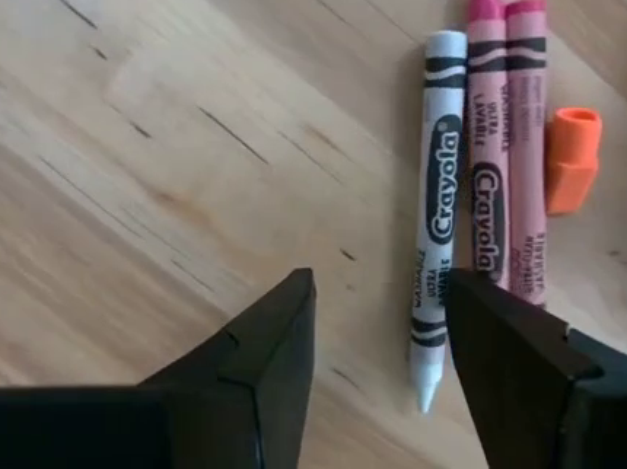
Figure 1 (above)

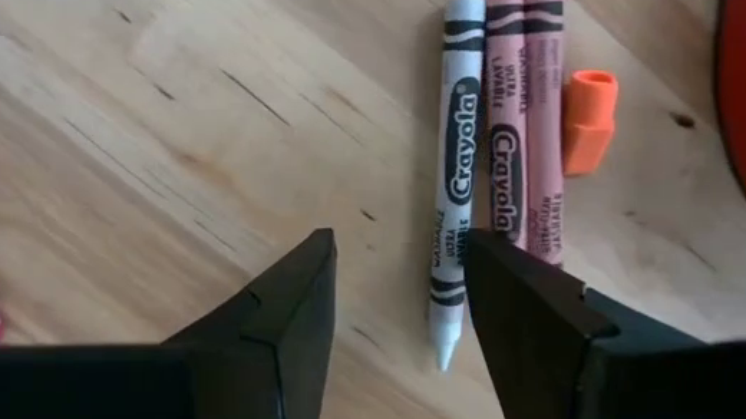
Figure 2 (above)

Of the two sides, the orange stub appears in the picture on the right.
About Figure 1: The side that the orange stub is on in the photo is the right.
